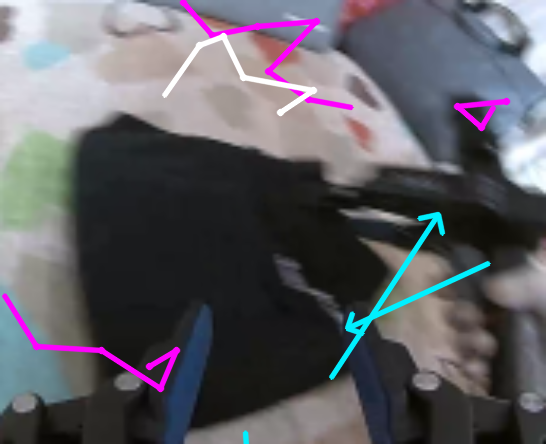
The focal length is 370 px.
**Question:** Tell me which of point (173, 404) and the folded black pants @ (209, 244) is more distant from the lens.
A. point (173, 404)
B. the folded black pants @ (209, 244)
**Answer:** B.

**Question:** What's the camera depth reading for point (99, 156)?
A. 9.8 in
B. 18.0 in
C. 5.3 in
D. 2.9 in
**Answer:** A.

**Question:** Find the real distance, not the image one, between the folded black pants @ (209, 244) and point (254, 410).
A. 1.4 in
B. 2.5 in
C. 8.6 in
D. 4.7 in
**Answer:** D.

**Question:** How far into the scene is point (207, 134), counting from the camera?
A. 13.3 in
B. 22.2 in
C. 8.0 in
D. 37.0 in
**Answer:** A.

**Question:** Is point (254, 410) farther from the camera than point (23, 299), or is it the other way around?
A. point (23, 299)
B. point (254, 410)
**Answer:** B.

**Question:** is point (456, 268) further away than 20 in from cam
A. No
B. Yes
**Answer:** A.

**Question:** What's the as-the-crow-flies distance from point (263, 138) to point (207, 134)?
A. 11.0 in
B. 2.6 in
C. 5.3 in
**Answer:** B.

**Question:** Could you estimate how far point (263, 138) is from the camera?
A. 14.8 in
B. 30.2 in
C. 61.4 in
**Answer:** A.

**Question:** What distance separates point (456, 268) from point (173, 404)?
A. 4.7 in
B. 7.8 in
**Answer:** B.

